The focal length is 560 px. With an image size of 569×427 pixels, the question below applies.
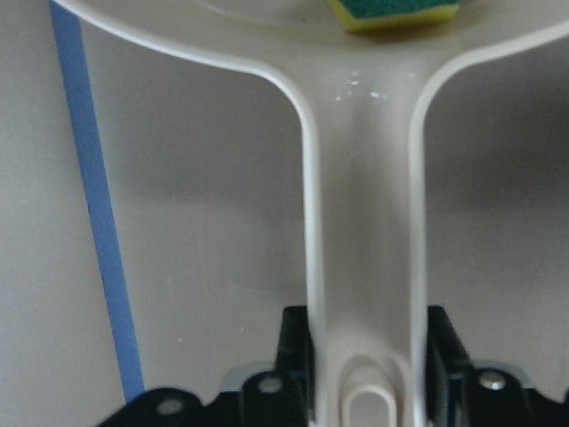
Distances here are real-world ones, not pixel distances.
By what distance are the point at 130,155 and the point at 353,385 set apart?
12.3 cm

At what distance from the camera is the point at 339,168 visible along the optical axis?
0.154 metres

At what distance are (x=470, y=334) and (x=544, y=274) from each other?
39 millimetres

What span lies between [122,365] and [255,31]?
15.4cm

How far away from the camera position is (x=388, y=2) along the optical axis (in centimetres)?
15.7

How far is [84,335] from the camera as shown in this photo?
247 mm

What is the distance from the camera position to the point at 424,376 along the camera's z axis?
5.67 inches

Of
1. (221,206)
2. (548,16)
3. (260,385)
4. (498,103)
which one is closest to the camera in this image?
(260,385)

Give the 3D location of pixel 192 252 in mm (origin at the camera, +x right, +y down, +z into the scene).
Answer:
(-37, 16, 229)

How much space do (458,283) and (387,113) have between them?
10.1 cm

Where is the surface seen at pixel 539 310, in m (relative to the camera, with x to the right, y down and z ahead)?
(0.105, 0.040, 0.223)

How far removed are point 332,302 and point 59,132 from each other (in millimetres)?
130

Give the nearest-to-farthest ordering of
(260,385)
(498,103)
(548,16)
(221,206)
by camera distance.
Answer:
(260,385) < (548,16) < (498,103) < (221,206)

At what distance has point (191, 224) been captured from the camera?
22.5cm

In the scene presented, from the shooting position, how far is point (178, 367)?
0.248 m

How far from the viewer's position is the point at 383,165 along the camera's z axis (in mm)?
152

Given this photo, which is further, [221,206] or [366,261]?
[221,206]

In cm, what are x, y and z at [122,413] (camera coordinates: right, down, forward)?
(-3.0, 3.7, 10.7)

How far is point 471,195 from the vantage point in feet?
0.690

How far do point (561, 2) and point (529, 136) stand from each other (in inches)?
2.42

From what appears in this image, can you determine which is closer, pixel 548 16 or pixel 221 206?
pixel 548 16

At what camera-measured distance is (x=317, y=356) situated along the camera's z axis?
14.3 cm

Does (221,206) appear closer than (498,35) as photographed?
No
